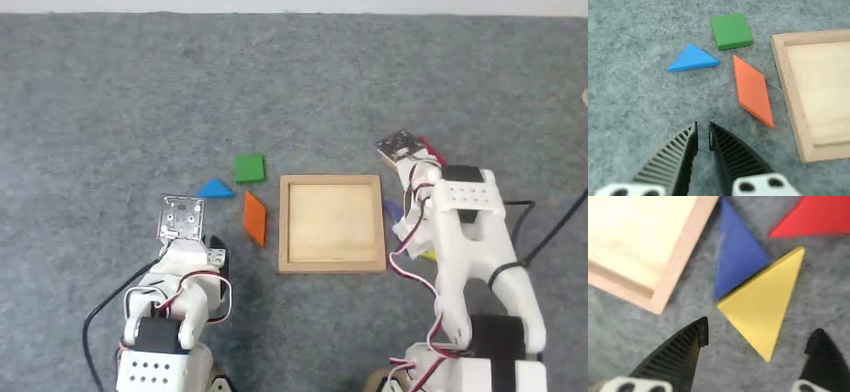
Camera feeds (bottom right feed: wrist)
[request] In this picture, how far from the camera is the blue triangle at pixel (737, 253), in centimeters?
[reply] The depth is 11.9cm.
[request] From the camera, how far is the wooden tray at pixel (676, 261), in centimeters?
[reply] Looks like 12.0cm.
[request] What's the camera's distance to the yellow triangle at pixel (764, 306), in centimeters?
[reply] It's about 13.0cm away.
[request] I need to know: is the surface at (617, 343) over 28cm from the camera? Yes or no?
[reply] no
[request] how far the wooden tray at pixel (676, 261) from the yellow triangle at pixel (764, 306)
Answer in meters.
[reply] About 0.068m apart.
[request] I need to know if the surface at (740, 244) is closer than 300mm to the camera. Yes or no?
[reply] yes
